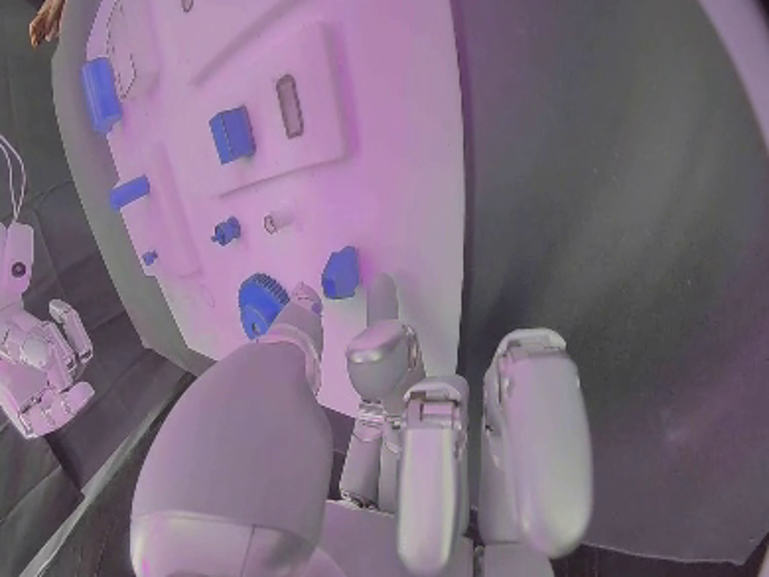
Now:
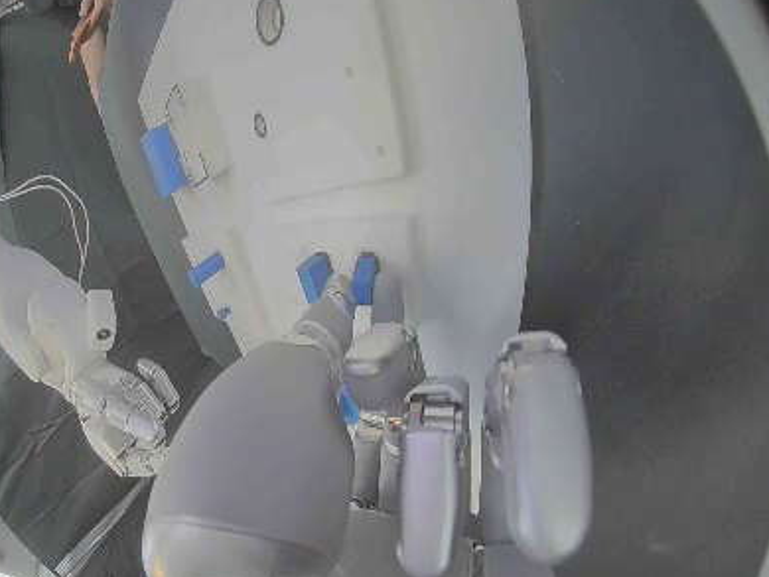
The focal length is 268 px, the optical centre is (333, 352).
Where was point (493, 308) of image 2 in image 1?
[427, 97]
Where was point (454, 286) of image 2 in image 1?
[379, 89]
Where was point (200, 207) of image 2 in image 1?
[131, 139]
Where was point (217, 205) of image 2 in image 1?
[147, 125]
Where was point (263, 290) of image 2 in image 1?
[187, 211]
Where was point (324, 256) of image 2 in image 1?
[240, 109]
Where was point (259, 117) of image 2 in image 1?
out of view
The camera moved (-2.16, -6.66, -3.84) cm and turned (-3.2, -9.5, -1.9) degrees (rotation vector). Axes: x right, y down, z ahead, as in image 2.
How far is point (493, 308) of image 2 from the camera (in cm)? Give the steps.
Match in image 1: (427, 97)
Lens distortion: too large to triangulate
Depth ≈ 11.0 cm
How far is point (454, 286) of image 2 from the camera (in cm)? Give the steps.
Match in image 1: (379, 89)
Lens distortion: too large to triangulate
Depth ≈ 12.0 cm
